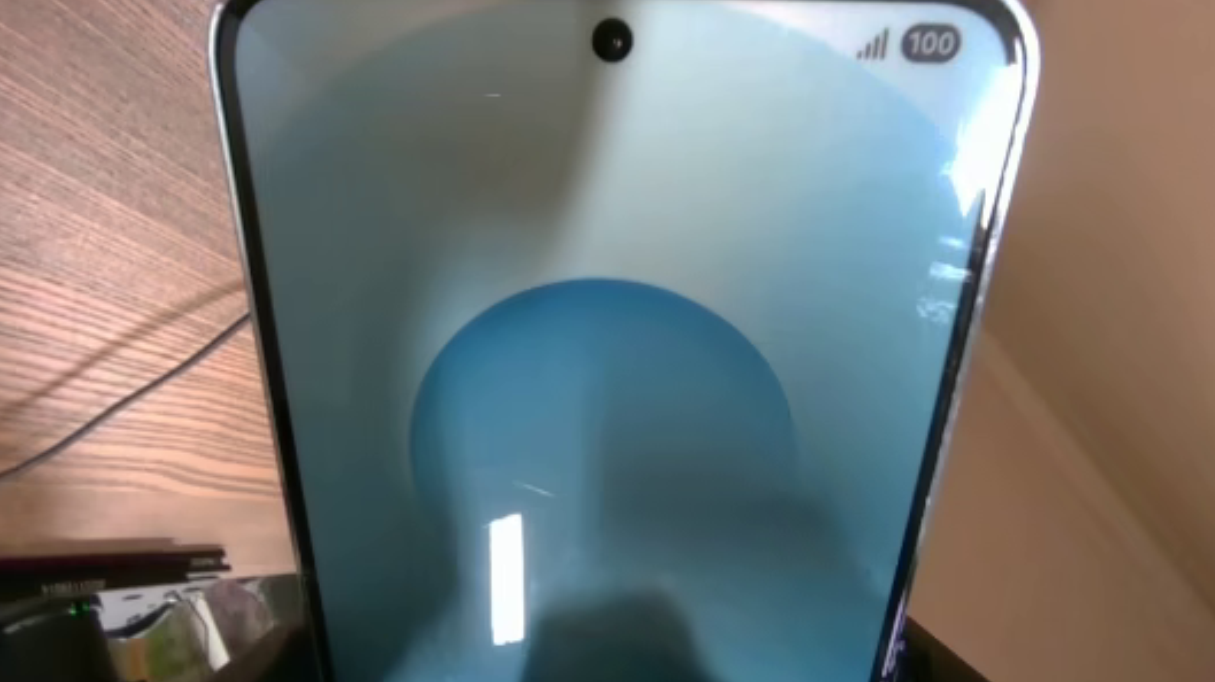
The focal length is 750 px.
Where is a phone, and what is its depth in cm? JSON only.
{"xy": [621, 196], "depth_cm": 7.2}
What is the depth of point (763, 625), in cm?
9.0
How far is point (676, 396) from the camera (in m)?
0.080
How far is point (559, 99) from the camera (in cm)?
6.9
